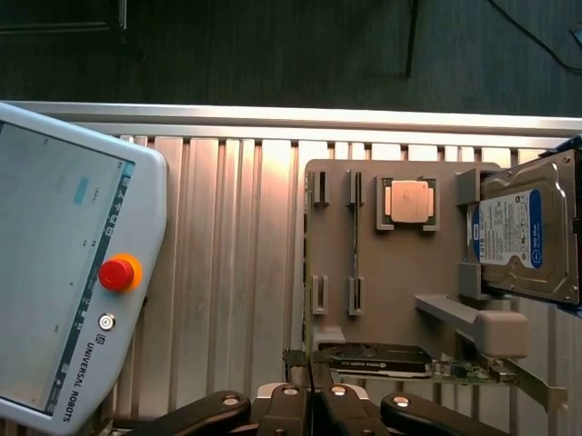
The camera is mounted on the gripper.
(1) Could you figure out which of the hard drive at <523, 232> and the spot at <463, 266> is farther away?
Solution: spot at <463, 266>
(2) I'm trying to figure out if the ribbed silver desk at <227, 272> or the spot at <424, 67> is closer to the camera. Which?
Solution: ribbed silver desk at <227, 272>
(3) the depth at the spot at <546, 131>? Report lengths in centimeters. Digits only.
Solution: 39
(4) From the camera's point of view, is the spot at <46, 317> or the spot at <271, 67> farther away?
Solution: spot at <271, 67>
